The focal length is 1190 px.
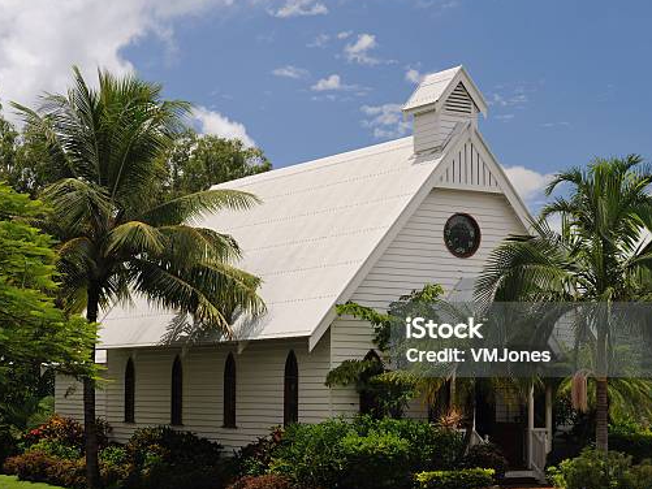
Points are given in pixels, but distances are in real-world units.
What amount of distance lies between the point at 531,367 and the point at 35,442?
17695 mm

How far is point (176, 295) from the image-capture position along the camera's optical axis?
96.2 feet

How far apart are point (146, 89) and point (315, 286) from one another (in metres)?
6.48

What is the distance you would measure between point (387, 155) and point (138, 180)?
7.51 m

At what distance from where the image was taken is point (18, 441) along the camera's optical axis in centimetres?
3850

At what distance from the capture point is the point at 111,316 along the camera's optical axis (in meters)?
38.7

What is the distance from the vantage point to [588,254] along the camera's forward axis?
79.3 feet

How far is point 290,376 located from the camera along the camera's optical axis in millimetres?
29804

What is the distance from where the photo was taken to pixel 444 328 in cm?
2776

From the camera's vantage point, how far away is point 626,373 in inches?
1074

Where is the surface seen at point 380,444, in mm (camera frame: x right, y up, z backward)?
(1180, -4312, -25638)

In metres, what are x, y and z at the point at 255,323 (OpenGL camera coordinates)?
(-1.79, -2.00, -30.20)

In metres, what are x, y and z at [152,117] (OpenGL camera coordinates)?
(-4.30, 3.15, -29.54)

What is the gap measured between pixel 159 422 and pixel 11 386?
54.5 ft

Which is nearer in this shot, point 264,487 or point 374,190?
point 264,487

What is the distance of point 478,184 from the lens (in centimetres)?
3122

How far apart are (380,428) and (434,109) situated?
9344 mm

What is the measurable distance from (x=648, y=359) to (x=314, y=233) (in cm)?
1002

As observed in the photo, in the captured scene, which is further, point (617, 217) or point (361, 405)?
point (361, 405)

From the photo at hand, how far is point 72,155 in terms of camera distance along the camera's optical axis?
97.6ft
